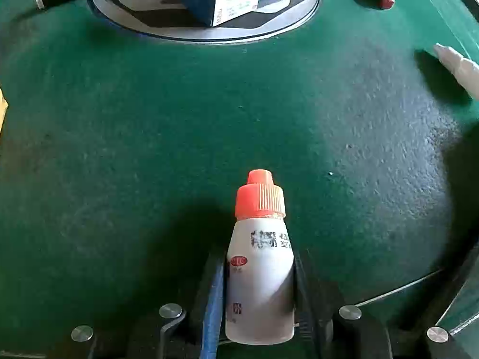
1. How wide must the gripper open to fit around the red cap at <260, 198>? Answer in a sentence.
To grasp the red cap at <260, 198>, the gripper must open about 0.7 inches.
